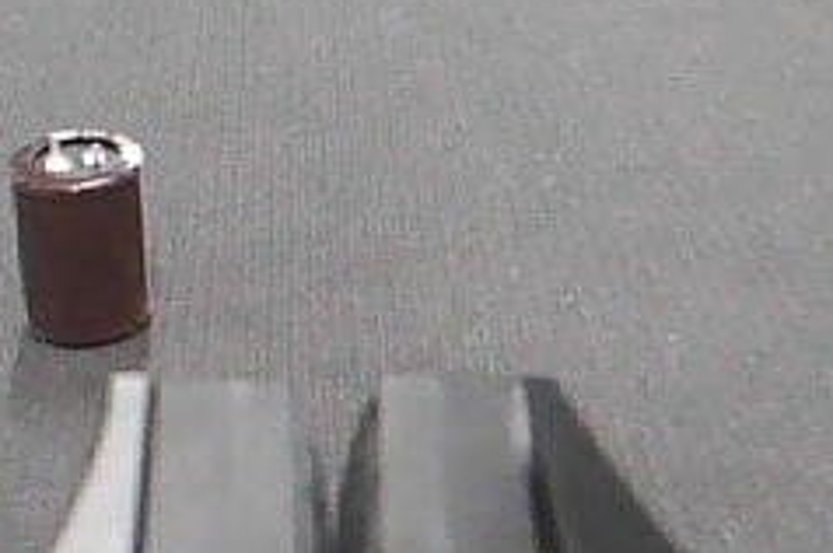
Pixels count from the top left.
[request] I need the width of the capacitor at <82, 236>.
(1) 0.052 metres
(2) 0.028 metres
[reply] (2) 0.028 metres
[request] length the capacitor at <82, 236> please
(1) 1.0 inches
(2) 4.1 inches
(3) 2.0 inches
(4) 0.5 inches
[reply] (3) 2.0 inches
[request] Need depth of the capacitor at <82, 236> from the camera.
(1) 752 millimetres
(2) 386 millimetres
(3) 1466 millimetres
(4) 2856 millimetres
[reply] (2) 386 millimetres
